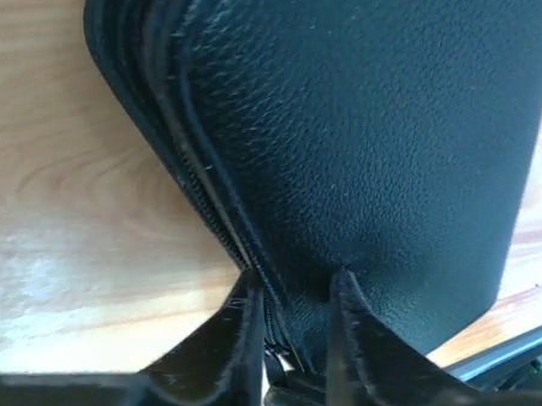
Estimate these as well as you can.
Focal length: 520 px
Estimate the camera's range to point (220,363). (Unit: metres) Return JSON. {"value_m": 0.081}
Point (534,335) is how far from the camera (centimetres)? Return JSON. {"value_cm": 46.7}
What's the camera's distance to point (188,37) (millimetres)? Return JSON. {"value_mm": 86}
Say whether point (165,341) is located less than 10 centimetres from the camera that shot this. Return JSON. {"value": false}
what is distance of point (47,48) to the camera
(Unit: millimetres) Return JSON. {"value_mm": 92}
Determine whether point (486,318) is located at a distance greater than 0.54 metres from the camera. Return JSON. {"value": false}
